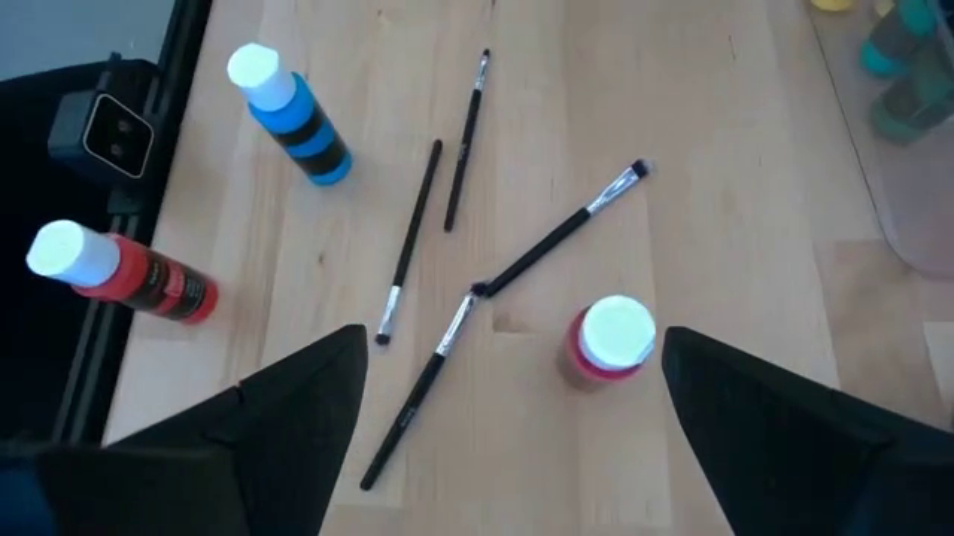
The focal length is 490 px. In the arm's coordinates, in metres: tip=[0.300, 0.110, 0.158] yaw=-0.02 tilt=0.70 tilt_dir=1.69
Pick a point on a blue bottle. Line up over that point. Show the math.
Blue bottle: at (286, 110)
Going straight down, the gripper lands at: (532, 398)
Gap right in the image ≈ -0.123 m
Gap up in the image ≈ 0.144 m
Image right, in the arm's axes = (cos(yaw), sin(yaw)) = (cos(-0.02), sin(-0.02)) = (1.000, -0.020)
Image up, in the arm's axes = (-sin(yaw), cos(yaw)) = (0.020, 1.000)
Move = gap right · image right + gap up · image up = -0.123 · (1.000, -0.020) + 0.144 · (0.020, 1.000) = (-0.120, 0.146) m
Goal = tip + move = (0.300, 0.110) + (-0.120, 0.146) = (0.180, 0.256) m
Distance to move = √((-0.120)² + 0.146²) = 0.189 m
Lined up to begin with (within 0.02 m)? 0.189 ≥ 0.02, so no
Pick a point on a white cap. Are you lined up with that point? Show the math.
White cap: at (70, 255)
Going straight down, the gripper lands at: (532, 398)
Gap right in the image ≈ -0.203 m
Gap up in the image ≈ 0.057 m
Image right, in the arm's axes = (cos(yaw), sin(yaw)) = (cos(-0.02), sin(-0.02)) = (1.000, -0.020)
Image up, in the arm's axes = (-sin(yaw), cos(yaw)) = (0.020, 1.000)
Move = gap right · image right + gap up · image up = -0.203 · (1.000, -0.020) + 0.057 · (0.020, 1.000) = (-0.202, 0.061) m
Goal = tip + move = (0.300, 0.110) + (-0.202, 0.061) = (0.098, 0.171) m
Distance to move = √((-0.202)² + 0.061²) = 0.211 m
Lined up (within 0.02 m)? 0.211 ≥ 0.02, so no
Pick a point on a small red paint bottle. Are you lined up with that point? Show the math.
Small red paint bottle: at (114, 270)
Going straight down, the gripper lands at: (532, 398)
Gap right in the image ≈ -0.199 m
Gap up in the image ≈ 0.056 m
Image right, in the arm's axes = (cos(yaw), sin(yaw)) = (cos(-0.02), sin(-0.02)) = (1.000, -0.020)
Image up, in the arm's axes = (-sin(yaw), cos(yaw)) = (0.020, 1.000)
Move = gap right · image right + gap up · image up = -0.199 · (1.000, -0.020) + 0.056 · (0.020, 1.000) = (-0.198, 0.060) m
Goal = tip + move = (0.300, 0.110) + (-0.198, 0.060) = (0.102, 0.170) m
Distance to move = √((-0.198)² + 0.060²) = 0.207 m
Lined up (within 0.02 m)? 0.207 ≥ 0.02, so no
